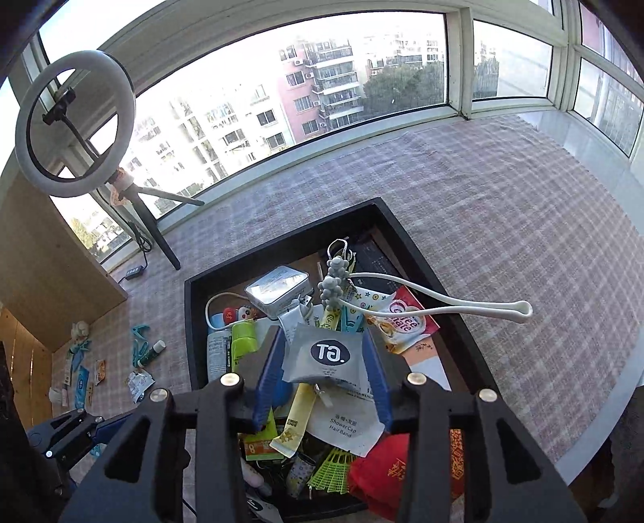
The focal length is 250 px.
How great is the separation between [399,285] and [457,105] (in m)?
0.565

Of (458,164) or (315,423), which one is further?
(458,164)

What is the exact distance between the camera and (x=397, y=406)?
0.070 meters

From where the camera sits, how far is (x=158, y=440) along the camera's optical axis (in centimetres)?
4.6

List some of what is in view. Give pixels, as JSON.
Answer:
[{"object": "grey sachet", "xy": [328, 354]}]

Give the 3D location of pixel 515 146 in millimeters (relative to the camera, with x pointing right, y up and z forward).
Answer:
(467, 300, 410)

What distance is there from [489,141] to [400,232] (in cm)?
41.6

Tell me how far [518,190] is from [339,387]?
18.06 inches

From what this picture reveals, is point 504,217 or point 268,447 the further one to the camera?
point 504,217

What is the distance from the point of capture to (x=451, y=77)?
1.425 ft

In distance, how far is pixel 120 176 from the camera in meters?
0.289

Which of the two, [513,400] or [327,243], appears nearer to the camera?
[513,400]

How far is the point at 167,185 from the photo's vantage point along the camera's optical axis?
1.489ft

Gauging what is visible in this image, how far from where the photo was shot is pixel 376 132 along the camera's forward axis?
497 mm

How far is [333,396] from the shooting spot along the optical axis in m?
0.202

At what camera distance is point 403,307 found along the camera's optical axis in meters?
0.252

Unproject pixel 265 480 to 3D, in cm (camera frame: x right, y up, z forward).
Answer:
(-6.4, -23.7, 20.1)

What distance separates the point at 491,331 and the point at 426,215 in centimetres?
20.2
